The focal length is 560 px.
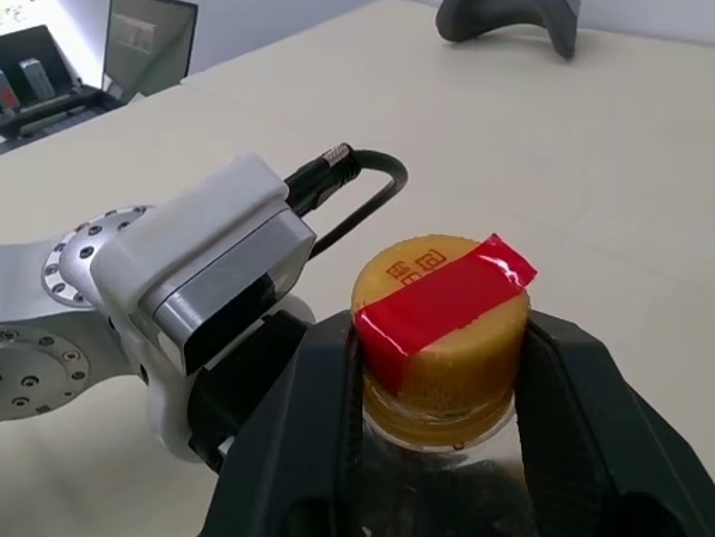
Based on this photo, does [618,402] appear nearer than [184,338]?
Yes

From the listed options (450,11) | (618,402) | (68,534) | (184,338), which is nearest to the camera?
(618,402)

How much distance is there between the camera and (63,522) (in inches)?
10.52

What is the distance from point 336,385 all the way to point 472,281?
0.031 meters

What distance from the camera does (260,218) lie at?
0.134 metres

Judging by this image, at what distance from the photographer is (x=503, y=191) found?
41.5 centimetres

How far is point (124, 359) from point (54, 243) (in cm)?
5.4

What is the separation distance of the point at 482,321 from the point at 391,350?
1.5 cm

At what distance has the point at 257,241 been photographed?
0.435ft

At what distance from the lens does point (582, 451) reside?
6.3 centimetres

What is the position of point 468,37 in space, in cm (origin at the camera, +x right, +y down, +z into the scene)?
(13.3, -27.5, 64.9)

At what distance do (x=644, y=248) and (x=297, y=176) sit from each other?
0.909 feet

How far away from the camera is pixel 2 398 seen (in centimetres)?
21.2

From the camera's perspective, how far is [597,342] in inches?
3.01

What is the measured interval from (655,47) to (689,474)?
65.6 centimetres

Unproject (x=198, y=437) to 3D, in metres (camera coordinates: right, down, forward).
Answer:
(-0.053, 0.057, 0.184)

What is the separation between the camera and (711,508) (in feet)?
0.191

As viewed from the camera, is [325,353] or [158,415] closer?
[325,353]

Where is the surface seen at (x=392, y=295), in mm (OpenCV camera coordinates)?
(6, 4, 88)

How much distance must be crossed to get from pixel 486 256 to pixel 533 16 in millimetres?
587

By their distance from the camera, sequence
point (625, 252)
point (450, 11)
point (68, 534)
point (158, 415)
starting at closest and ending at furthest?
point (158, 415) < point (68, 534) < point (625, 252) < point (450, 11)

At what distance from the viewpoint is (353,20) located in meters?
0.795

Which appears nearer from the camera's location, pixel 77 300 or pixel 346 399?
pixel 346 399
